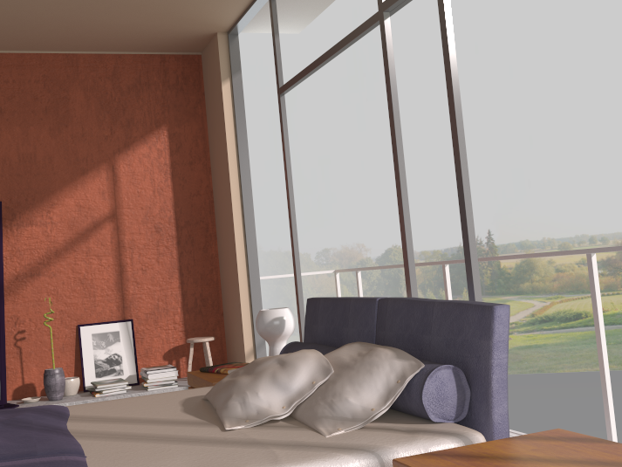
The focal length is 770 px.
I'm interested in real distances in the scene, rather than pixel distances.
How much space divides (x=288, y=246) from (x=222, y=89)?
17.8 m

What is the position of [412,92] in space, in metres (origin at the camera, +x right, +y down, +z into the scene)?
(3.00, -4.17, 23.08)

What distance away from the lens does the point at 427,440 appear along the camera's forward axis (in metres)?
2.33

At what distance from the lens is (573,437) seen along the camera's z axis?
7.30ft

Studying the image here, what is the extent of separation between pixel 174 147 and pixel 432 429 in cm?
487

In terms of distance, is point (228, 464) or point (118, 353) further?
point (118, 353)

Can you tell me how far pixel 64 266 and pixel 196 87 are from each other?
1.97 meters

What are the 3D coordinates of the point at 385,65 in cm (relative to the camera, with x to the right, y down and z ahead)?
(38, -86, 396)

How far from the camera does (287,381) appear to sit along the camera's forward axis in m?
2.86

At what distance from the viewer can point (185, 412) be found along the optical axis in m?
3.16

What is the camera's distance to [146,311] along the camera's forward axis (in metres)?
6.64

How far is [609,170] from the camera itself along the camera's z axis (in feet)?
70.2

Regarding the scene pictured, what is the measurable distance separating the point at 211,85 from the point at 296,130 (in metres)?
17.6

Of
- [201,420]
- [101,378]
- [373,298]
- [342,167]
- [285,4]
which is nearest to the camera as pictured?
[201,420]

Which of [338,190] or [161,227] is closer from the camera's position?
[161,227]

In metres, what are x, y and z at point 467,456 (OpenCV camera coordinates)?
(0.42, 0.60, 2.11)

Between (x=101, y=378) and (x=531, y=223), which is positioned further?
(x=531, y=223)

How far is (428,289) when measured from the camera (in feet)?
74.9

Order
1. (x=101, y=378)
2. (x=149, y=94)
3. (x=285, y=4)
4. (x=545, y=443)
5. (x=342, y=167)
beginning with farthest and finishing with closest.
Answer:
(x=342, y=167), (x=149, y=94), (x=101, y=378), (x=285, y=4), (x=545, y=443)

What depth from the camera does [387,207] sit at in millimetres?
23249

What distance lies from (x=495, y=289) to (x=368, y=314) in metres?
19.6

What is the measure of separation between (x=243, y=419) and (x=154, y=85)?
183 inches

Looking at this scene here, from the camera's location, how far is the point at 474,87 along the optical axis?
22522mm
